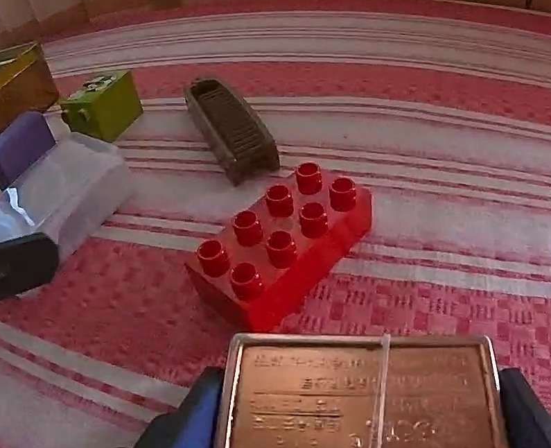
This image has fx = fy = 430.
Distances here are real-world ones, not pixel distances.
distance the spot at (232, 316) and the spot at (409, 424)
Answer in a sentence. A string stretched from the spot at (232, 316) to the spot at (409, 424) would measure 0.066 m.
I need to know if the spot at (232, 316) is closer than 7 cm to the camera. no
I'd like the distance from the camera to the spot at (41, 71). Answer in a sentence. The spot at (41, 71) sits 0.290 m from the camera.
